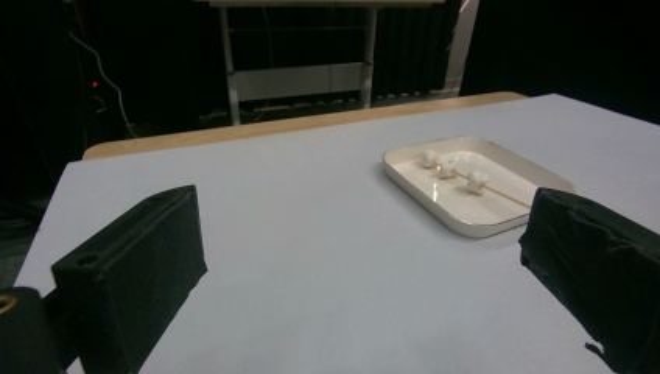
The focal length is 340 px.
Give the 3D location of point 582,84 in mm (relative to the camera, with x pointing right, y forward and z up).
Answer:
(720, 954, 292)

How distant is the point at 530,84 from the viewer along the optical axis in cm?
112.9

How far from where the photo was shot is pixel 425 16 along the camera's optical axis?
235.1 cm

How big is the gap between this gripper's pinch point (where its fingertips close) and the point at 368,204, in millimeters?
211

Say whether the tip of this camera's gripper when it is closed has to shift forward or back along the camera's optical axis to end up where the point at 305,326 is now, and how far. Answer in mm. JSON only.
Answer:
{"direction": "forward", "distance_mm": 96}

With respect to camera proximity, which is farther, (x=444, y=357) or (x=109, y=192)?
(x=109, y=192)

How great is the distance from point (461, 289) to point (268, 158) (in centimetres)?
25.3

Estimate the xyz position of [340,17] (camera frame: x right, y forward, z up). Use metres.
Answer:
(0.059, 1.969, 0.991)

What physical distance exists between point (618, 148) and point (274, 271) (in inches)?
18.85

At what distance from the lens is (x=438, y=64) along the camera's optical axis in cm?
259.1

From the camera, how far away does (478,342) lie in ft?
0.666

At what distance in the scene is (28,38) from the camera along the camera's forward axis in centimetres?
100.1

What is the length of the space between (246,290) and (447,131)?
0.368m

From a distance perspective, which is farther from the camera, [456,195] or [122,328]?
[456,195]

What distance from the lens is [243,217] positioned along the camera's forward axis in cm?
30.1

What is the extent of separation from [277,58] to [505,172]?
173.6 centimetres

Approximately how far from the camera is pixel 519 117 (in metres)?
0.536

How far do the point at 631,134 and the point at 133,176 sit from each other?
25.95 inches

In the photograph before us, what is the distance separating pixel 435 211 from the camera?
0.299 metres

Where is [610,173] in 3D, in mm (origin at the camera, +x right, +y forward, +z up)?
(324, 386, 16)

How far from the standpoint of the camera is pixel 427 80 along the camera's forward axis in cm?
261.7

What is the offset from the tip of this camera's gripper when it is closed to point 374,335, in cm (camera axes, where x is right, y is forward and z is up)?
(1.7, 9.2, -8.3)

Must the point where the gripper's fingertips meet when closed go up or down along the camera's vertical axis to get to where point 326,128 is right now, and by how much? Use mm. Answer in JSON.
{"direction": "up", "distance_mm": 91}

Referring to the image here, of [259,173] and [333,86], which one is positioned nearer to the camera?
[259,173]

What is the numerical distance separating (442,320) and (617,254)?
171mm

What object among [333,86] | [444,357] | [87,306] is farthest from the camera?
[333,86]

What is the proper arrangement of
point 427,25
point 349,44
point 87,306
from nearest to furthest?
point 87,306, point 349,44, point 427,25
